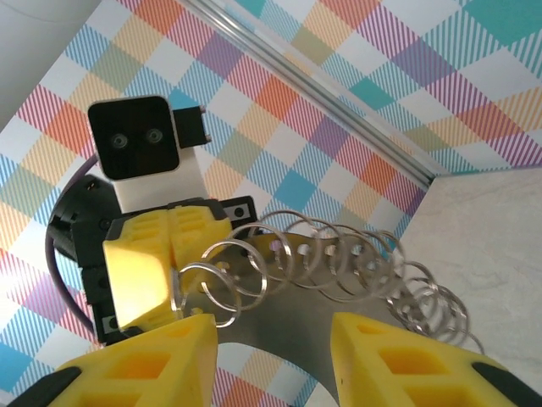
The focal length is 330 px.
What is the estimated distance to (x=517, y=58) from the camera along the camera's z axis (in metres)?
0.482

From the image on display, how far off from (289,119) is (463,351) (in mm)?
839

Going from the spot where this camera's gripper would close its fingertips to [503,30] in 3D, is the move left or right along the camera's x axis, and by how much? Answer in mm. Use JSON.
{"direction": "right", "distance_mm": 326}

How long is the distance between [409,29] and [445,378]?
615mm

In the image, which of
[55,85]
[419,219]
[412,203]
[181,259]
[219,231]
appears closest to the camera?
[181,259]

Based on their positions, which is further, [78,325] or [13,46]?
[13,46]

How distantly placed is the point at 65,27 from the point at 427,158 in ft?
8.905

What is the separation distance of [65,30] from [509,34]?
288.2 centimetres

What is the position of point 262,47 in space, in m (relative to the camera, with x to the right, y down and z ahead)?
(-0.012, -0.389, 0.824)

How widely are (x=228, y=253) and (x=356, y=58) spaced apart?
2.209 ft

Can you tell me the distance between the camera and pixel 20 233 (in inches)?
28.96

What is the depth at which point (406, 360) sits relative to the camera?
72mm

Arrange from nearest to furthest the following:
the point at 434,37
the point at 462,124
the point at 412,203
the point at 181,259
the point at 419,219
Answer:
the point at 181,259
the point at 434,37
the point at 462,124
the point at 419,219
the point at 412,203

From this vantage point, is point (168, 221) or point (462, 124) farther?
point (462, 124)

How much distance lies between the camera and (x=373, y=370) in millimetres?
61

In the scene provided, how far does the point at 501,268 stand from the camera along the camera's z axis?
569 millimetres

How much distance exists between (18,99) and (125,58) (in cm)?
219.6

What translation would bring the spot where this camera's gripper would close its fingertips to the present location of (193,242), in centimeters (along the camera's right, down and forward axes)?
(-2.8, -2.2, 2.6)

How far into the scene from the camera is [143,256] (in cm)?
11.3

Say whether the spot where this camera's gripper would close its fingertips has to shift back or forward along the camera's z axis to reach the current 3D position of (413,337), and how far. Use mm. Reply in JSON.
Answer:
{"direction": "back", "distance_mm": 20}

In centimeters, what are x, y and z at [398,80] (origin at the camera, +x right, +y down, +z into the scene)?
(26.6, -25.1, 67.0)

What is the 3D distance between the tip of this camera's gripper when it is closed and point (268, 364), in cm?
85.4

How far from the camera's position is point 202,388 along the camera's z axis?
0.080 m

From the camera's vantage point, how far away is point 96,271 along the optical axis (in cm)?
17.6

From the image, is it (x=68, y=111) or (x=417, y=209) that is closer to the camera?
(x=68, y=111)

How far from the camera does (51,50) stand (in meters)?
2.400

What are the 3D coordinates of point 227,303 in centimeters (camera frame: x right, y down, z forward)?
(-1.4, 3.5, 11.9)
